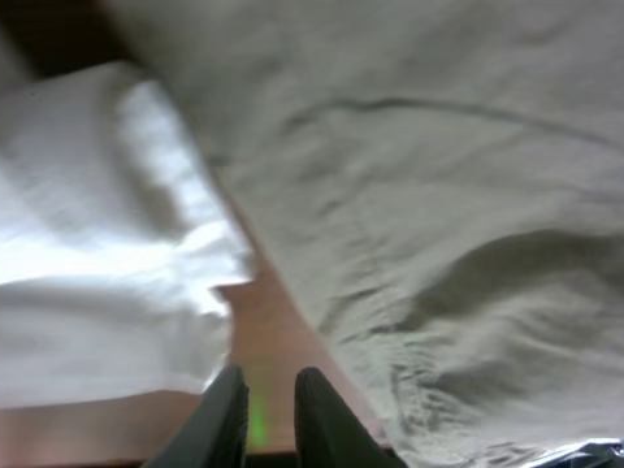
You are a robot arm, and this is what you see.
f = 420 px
> What depth would a depth sensor at the camera report for the spot at [523, 212] in millimeters?
~137 millimeters
> How much distance separates the camera from the spot at [40, 261] in millimeters?
~115 millimeters
> Is the spot at [209, 323] nearer to the camera than the spot at [365, 65], or the other way round?
the spot at [365, 65]
> From where this photo was taken, how far away is the spot at [334, 150] in millimeters?
~106 millimeters
> What's the 3D distance the spot at [209, 323] to the spot at [334, 150] in millimeters?
~94 millimeters
> Give the 3D distance separating the spot at [523, 212] and the spot at [40, 261]. Answer in millimeters.
~147 millimeters
